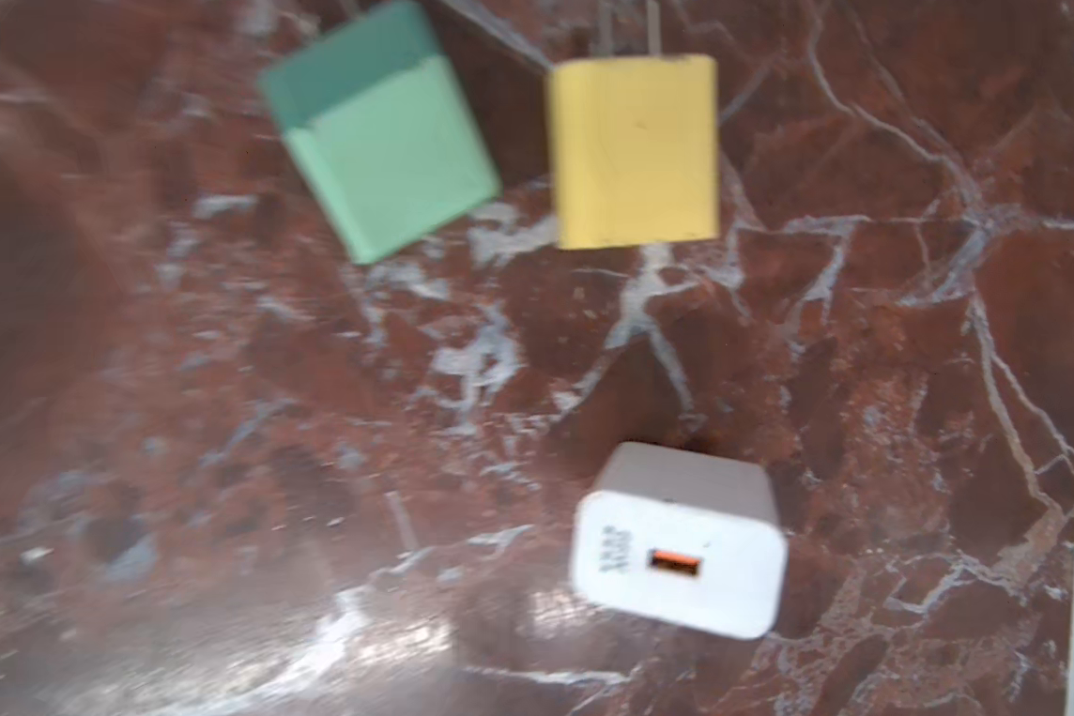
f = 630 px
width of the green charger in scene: 4.2 centimeters
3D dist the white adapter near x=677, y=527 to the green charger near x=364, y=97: 12.1 centimeters
